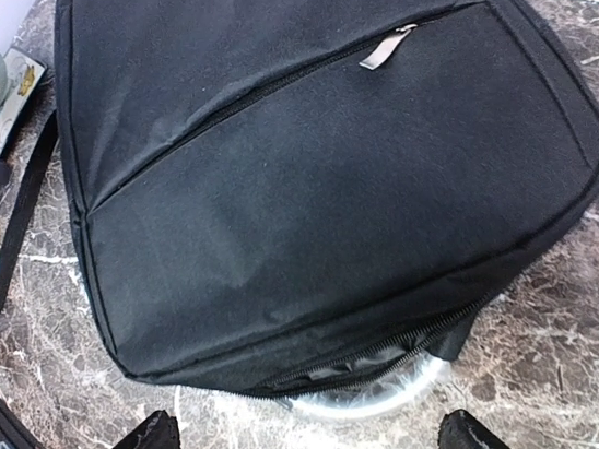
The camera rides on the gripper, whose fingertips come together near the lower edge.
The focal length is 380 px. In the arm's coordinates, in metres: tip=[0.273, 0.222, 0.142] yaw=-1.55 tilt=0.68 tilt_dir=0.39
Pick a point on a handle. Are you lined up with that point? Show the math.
Handle: pixel (373, 399)
Where the gripper would land if it went straight down: (367, 371)
Error right in the image: about 0.002 m
Error up in the image: about -0.021 m
Image right, in the arm's axes = (cos(yaw), sin(yaw)) = (cos(-1.55), sin(-1.55)) = (0.021, -1.000)
Image up, in the arm's axes = (-sin(yaw), cos(yaw)) = (1.000, 0.021)
Move = error right * image right + error up * image up = 0.002 * (0.021, -1.000) + (-0.021) * (1.000, 0.021) = (-0.021, -0.002) m
Goal = tip + move = (0.273, 0.222) + (-0.021, -0.002) = (0.252, 0.220) m
Distance to move = sqrt((-0.021)^2 + (-0.002)^2) = 0.021 m
Lined up (within 0.02 m)? 0.021 >= 0.02, so no
